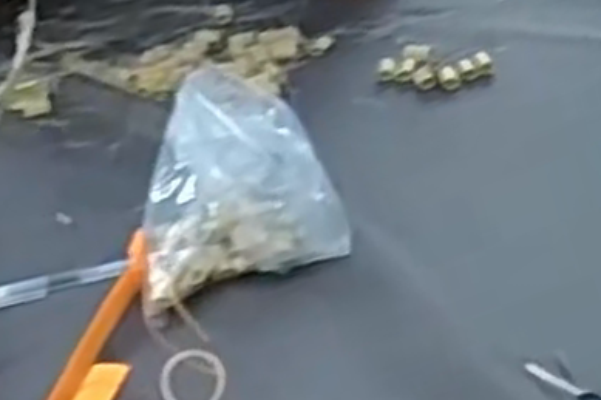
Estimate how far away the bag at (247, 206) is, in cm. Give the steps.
Edges: (197, 69), (196, 292)
Physical size ≈ 13.1 cm
Size in pixels = √((197 - 196)² + (292 - 69)²) = 223 px
Focal length ≈ 1140 px
Distance = focal length · physical size / size in pixels = 1140 · 13.1 / 223 = 67.0 cm
